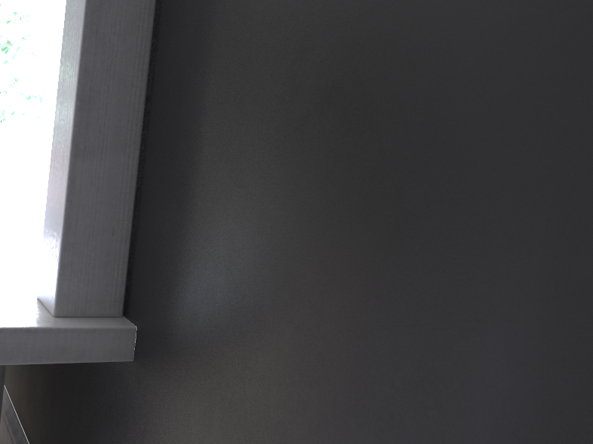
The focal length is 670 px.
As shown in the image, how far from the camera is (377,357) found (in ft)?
2.12

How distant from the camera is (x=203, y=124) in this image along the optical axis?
3.44 feet

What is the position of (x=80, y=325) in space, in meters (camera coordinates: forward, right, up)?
(1.20, -0.39, -0.19)

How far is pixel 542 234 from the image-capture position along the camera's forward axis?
0.50m

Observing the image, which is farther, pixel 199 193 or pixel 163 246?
pixel 163 246

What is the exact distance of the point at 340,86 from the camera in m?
0.73

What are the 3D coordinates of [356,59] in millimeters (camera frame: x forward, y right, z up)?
(711, 64, 173)

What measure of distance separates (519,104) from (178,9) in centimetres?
81

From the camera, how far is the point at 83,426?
1.51 meters

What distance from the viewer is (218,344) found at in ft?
3.09

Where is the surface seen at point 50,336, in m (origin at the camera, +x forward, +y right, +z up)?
(1.16, -0.44, -0.20)

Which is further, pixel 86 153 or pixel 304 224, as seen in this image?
pixel 86 153

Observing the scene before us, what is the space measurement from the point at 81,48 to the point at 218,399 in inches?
27.3

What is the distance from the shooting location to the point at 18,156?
2294 millimetres

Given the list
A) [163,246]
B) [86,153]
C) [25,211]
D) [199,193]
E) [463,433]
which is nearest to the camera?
[463,433]

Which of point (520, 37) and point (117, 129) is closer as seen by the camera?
point (520, 37)

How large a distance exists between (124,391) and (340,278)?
2.41 feet

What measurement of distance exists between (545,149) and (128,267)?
0.97 metres

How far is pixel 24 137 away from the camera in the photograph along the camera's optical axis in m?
2.74

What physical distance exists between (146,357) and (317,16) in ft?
2.29

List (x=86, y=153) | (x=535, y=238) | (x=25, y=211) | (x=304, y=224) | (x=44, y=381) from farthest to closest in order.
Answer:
1. (x=25, y=211)
2. (x=44, y=381)
3. (x=86, y=153)
4. (x=304, y=224)
5. (x=535, y=238)

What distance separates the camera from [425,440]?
0.59 meters

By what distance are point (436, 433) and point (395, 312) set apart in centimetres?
11
